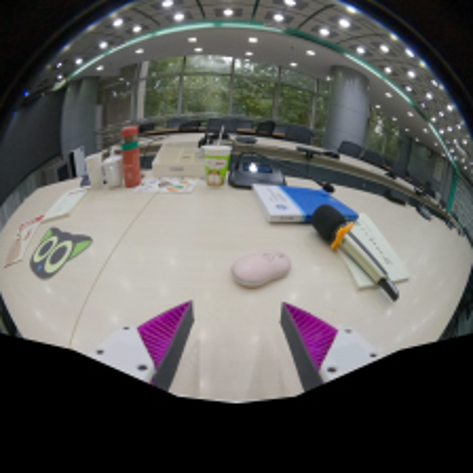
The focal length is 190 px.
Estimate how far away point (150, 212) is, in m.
0.436
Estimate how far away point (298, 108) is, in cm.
417.3
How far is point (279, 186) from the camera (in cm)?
58.9
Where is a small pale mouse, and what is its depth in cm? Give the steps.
Position in the image: (260, 269)
Edge pixels: (257, 254), (266, 282)
Apparent span = sqrt((266 - 257)**2 + (282 - 254)**2) = 29 px
True span ~ 4.6 cm
Distance from the camera = focal length * true span / apparent span = 190 * 4.6 / 29 = 30.1 cm
